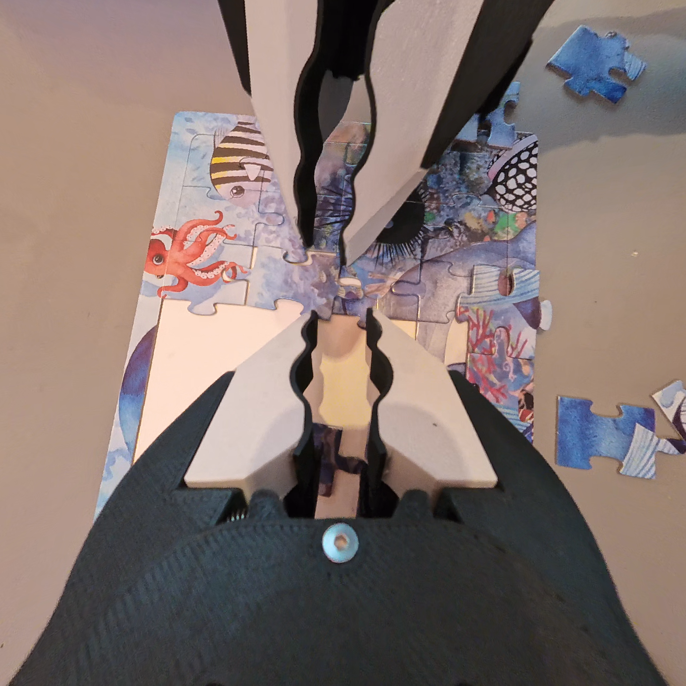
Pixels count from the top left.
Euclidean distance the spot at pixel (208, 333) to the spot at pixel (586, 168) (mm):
234
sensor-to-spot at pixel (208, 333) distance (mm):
158
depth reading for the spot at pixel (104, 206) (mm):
169
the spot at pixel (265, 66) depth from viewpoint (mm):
96
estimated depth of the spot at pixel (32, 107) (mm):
180
